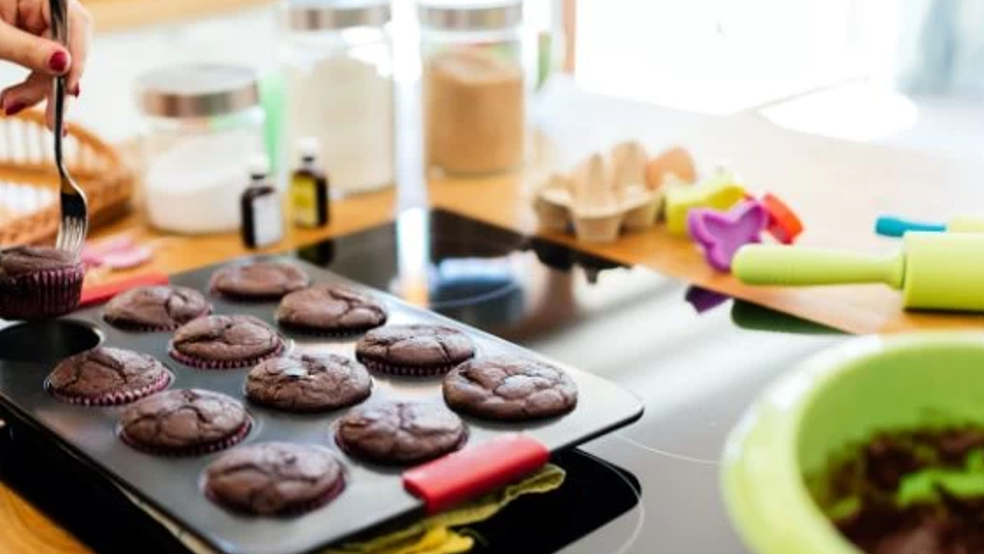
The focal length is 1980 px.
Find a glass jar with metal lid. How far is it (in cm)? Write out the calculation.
Pixel: (342, 88)
Opposite edges: (330, 0), (355, 191)
Apparent size = sqrt((355 - 330)^2 + (191 - 0)^2) = 193 px
Physical size ≈ 15.4 cm
Distance from the camera = focal length * physical size / apparent size = 1980 * 15.4 / 193 = 158.0 cm
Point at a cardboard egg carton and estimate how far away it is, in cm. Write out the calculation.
Pixel: (611, 191)
Opposite edges: (537, 216), (693, 163)
Apparent size = sqrt((693 - 537)^2 + (216 - 163)^2) = 165 px
Physical size ≈ 12.4 cm
Distance from the camera = focal length * physical size / apparent size = 1980 * 12.4 / 165 = 148.8 cm
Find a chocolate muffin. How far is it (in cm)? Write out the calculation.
Pixel: (274, 479)
Opposite edges: (204, 482), (342, 475)
Apparent size = sqrt((342 - 204)^2 + (482 - 475)^2) = 138 px
Physical size ≈ 7.4 cm
Distance from the camera = focal length * physical size / apparent size = 1980 * 7.4 / 138 = 106.2 cm
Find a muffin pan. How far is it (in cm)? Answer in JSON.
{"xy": [179, 477], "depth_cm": 108.2}
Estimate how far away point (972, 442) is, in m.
0.96
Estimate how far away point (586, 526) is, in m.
1.09
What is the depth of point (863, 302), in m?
1.35
